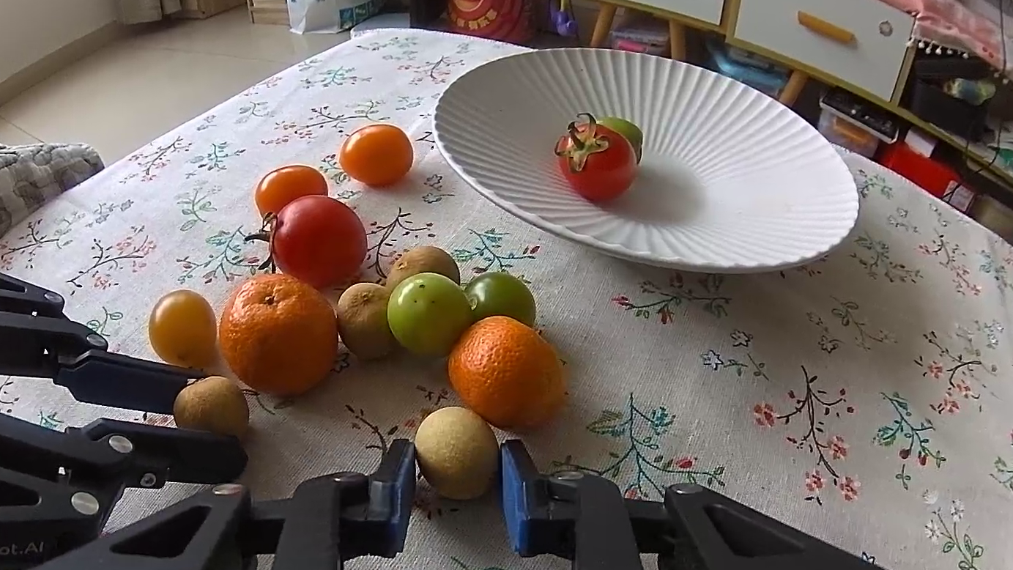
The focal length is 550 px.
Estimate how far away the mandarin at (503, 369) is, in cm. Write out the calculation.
Physical size: about 3.7 cm
Edges: (464, 333), (551, 415)
Size in pixels = sqrt((551 - 464)^2 + (415 - 333)^2) = 120 px
Distance = focal length * physical size / size in pixels = 550 * 3.7 / 120 = 17.0 cm
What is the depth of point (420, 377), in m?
0.195
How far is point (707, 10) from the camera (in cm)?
89.4
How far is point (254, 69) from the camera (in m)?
1.285
